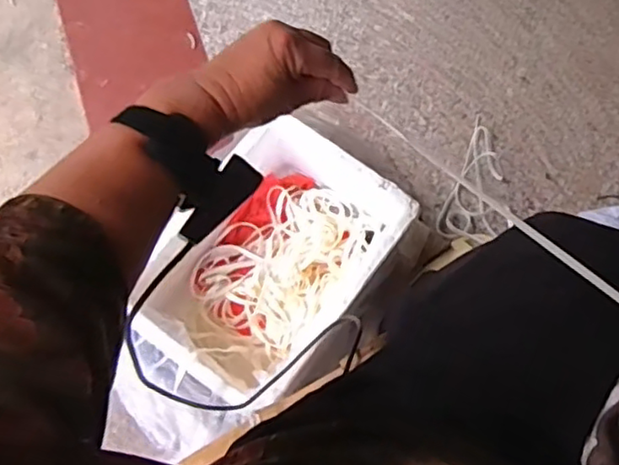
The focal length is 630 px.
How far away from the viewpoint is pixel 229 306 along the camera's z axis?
91.8cm

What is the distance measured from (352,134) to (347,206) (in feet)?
0.411

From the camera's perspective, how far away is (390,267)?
0.813 meters

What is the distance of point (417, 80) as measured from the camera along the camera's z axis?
1041 millimetres

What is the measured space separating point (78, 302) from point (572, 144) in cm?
85.9

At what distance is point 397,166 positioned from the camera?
3.263ft

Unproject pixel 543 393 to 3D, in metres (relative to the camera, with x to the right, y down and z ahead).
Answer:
(0.172, 0.117, 0.441)

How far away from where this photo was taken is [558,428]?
45.2 centimetres

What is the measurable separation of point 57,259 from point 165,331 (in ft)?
1.466

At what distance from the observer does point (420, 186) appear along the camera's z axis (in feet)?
3.234

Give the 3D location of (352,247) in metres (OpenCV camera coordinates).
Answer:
(0.067, 0.022, 0.906)

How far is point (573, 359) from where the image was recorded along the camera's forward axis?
0.457 meters

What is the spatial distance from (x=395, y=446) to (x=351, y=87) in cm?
27.0

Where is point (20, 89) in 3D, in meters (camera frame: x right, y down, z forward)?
(-0.483, -0.245, 1.138)

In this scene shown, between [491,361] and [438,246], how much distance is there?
1.642 feet

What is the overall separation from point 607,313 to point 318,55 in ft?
0.983

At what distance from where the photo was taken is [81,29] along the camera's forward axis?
113.6 cm

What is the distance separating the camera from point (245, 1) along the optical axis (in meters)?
1.118
